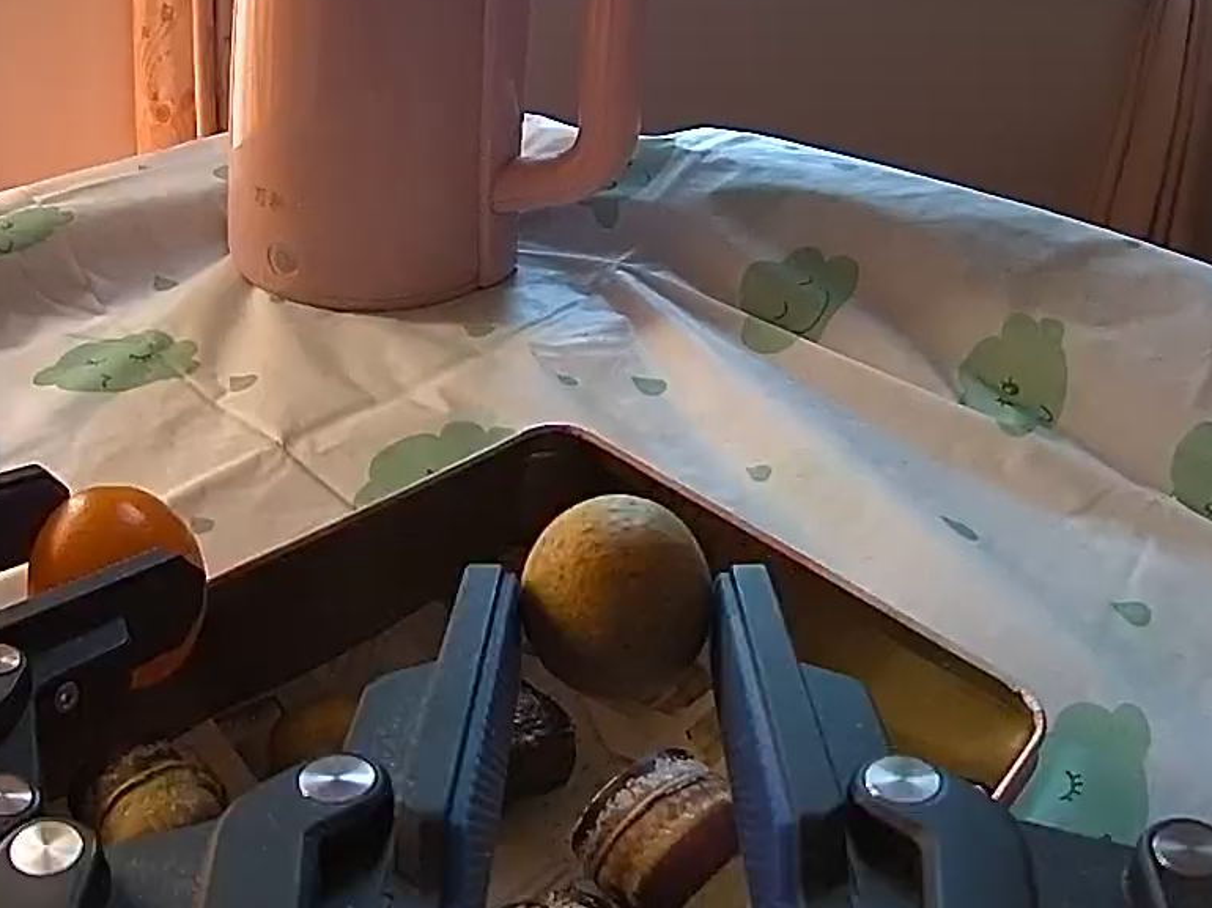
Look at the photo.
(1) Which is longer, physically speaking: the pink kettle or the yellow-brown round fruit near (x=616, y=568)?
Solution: The pink kettle.
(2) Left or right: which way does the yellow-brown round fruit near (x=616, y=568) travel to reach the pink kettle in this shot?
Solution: Left.
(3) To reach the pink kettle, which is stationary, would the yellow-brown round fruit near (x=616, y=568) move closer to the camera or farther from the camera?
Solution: Farther.
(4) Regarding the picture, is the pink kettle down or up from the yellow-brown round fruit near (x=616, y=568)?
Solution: Up.
